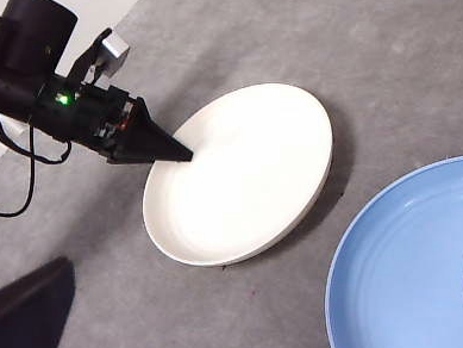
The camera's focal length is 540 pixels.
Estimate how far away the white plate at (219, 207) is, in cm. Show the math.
Real size ≈ 19.1 cm
Opposite edges: (163, 251), (314, 99)
Apparent size = √((314 − 163)² + (251 − 99)²) = 214 px
Distance from the camera = focal length × real size / apparent size = 540 × 19.1 / 214 = 48.2 cm
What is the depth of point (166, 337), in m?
0.453
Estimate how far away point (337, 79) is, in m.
0.541
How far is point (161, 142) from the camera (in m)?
0.526
